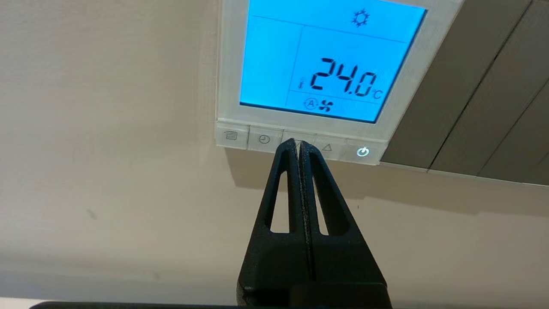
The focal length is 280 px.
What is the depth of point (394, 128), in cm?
13.4
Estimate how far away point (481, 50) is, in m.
0.12
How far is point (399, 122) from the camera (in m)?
0.13
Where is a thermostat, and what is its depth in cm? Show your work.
Location: (324, 59)
Opposite edges: (219, 72), (420, 82)
Size in pixels = √((420 - 219)² + (82 - 72)²) = 201 px
Actual size ≈ 8.6 cm
Distance from the camera = focal length × actual size / size in pixels = 280 × 8.6 / 201 = 12.0 cm
